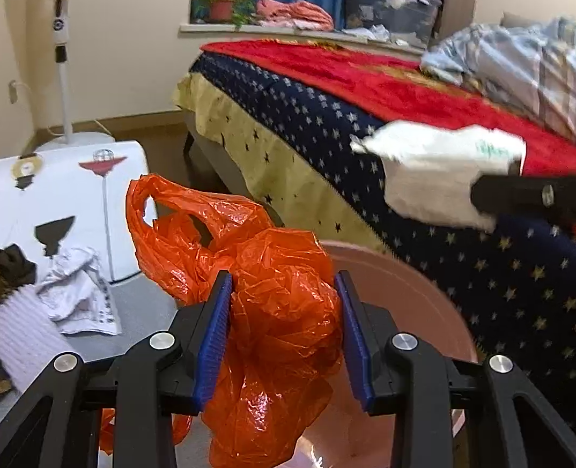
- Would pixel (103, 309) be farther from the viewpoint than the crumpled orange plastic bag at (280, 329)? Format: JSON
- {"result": true}
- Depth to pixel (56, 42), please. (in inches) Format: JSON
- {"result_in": 33.6}
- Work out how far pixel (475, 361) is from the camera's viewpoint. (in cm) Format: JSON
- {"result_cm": 24.1}
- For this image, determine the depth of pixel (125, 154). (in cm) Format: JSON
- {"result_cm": 45.9}
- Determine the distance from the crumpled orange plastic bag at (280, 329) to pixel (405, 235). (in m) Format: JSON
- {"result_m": 0.264}
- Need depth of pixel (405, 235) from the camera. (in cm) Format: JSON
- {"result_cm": 33.5}
